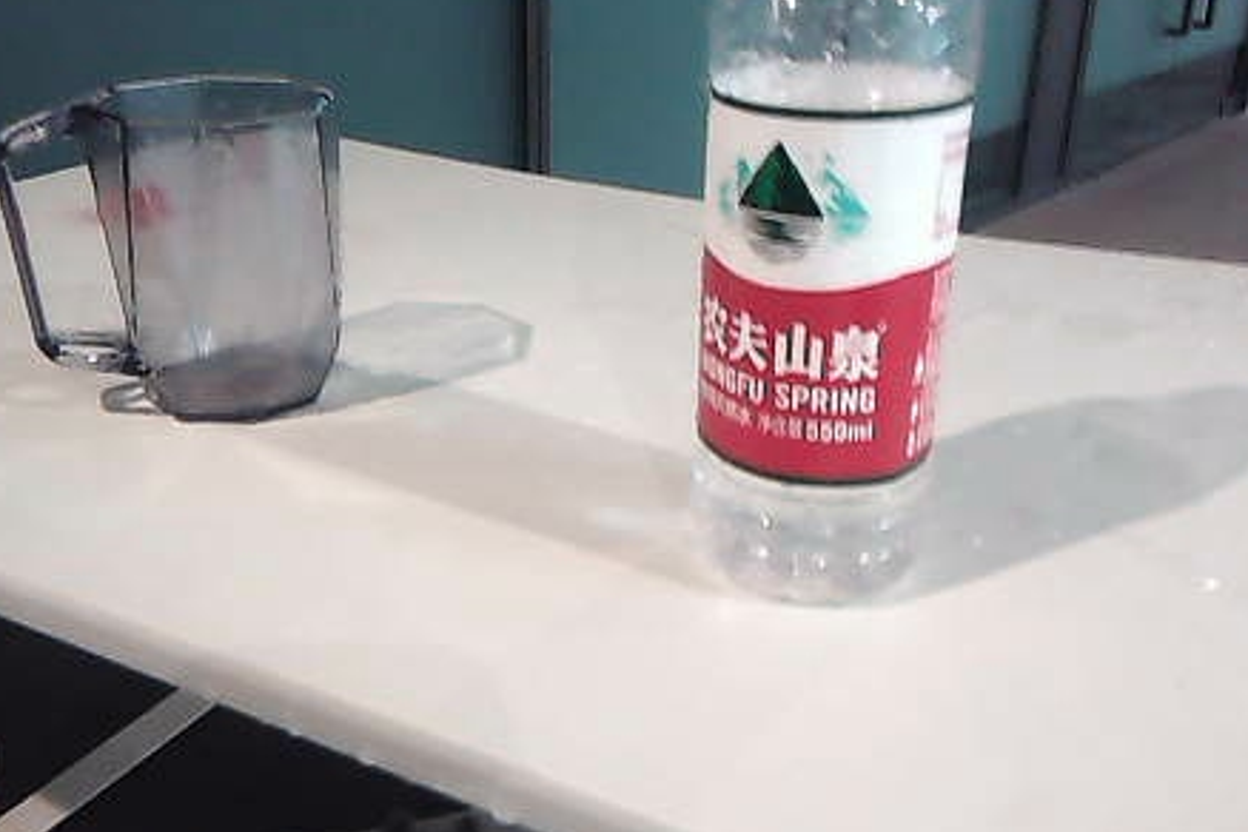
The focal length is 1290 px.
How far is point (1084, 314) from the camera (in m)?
0.532
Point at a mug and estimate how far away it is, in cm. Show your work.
Position in the image: (215, 243)
Endpoints: (165, 78), (165, 414)
Size in pixels = 414 - 78 = 336 px
Real size ≈ 11.1 cm
Depth = focal length × real size / size in pixels = 1290 × 11.1 / 336 = 42.6 cm
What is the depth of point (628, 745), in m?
0.283
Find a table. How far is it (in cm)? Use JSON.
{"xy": [1238, 631], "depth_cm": 32.4}
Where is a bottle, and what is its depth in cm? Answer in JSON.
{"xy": [836, 172], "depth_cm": 28.6}
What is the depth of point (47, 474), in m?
0.400
